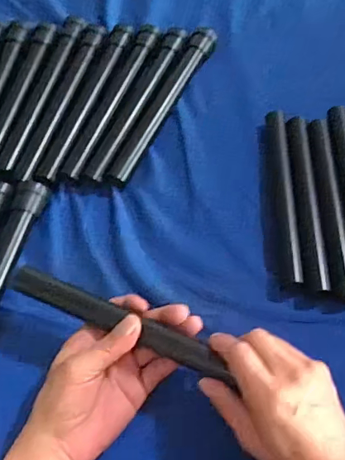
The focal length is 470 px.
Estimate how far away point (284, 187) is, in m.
0.51
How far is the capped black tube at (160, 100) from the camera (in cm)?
58.4
